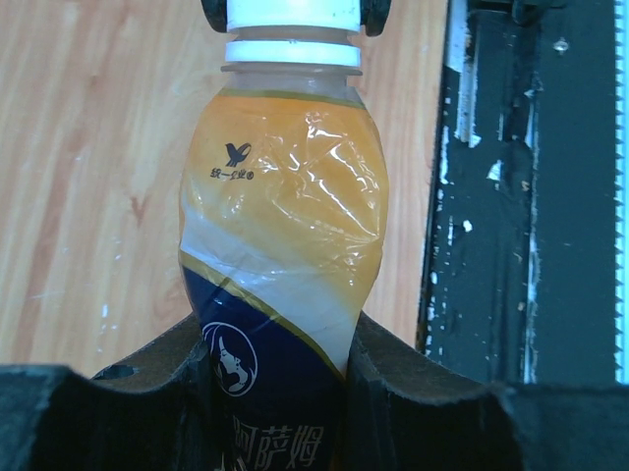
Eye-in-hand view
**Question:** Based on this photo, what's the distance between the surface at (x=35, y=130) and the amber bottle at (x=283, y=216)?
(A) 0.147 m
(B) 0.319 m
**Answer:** B

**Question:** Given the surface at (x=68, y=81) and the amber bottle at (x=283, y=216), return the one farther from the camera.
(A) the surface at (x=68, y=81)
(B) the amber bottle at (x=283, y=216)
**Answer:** A

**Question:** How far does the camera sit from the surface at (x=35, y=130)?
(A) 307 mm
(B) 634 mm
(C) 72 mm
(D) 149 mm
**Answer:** A

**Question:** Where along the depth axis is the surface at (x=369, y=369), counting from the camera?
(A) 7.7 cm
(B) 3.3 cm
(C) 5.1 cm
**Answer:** A

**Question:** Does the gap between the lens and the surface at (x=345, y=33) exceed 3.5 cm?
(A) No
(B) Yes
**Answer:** B

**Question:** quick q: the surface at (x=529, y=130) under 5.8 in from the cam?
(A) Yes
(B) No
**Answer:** B

